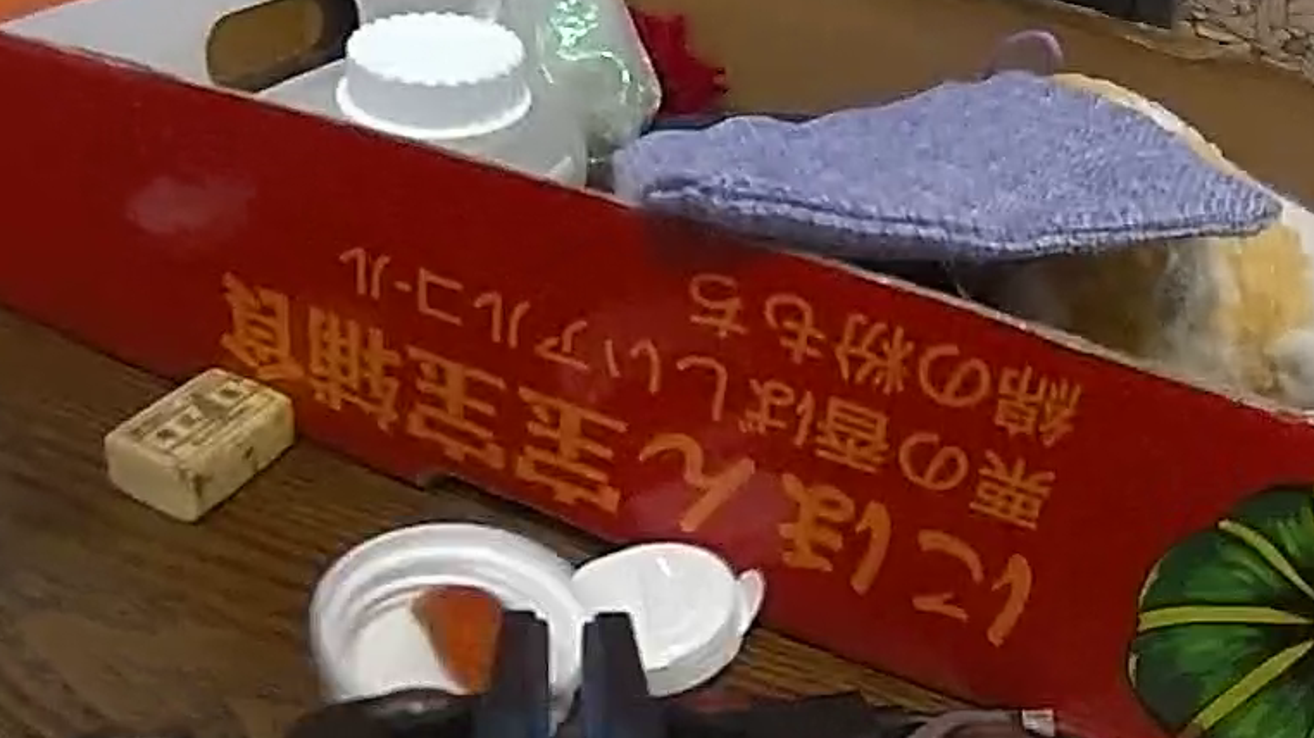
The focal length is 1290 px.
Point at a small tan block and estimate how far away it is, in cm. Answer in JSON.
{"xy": [200, 442], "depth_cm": 22.8}
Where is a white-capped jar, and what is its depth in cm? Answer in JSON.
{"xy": [438, 97], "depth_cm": 25.2}
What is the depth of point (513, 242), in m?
0.20
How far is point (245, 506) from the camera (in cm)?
23.1
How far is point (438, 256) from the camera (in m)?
0.21
